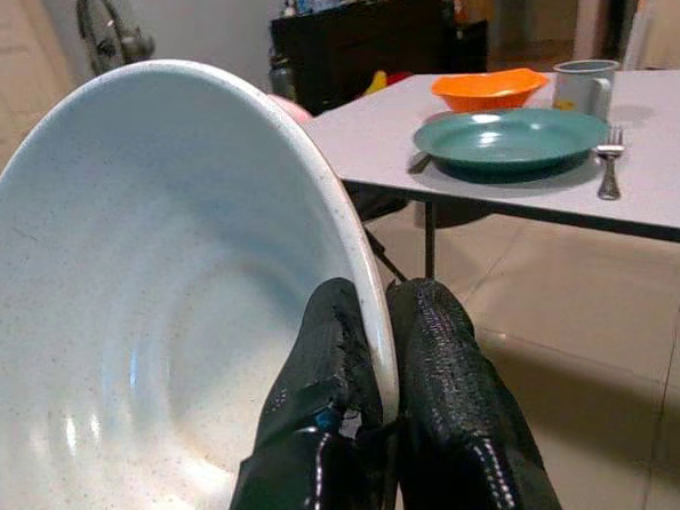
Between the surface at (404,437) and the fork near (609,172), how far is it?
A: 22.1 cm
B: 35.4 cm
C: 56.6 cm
C
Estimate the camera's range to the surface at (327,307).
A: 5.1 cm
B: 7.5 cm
B
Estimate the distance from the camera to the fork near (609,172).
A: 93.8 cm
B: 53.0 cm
B
